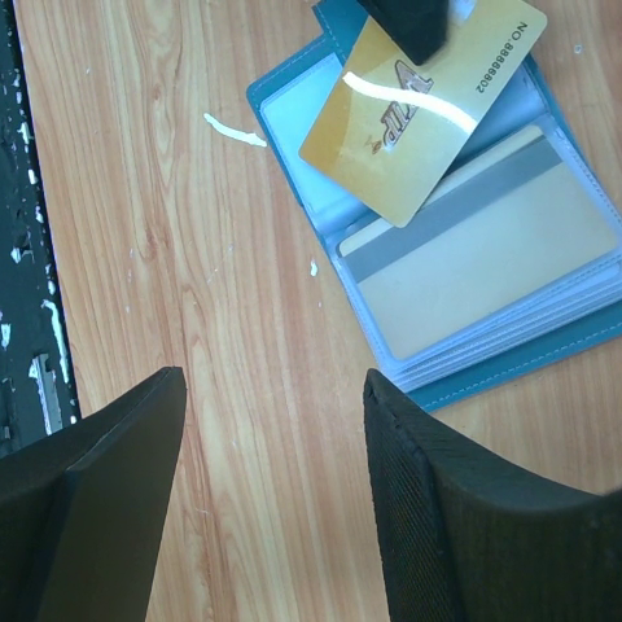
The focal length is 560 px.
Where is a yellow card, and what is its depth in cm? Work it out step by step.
Position in the image: (421, 117)
Edges: (357, 40), (476, 125)
Apparent size = sqrt((476 - 357)**2 + (125 - 40)**2) = 146 px
Real size ~ 5.4 cm
Distance from the camera = focal length * real size / apparent size = 560 * 5.4 / 146 = 20.7 cm
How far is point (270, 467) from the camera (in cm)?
25.9
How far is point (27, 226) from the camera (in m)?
0.292
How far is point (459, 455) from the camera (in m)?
0.087
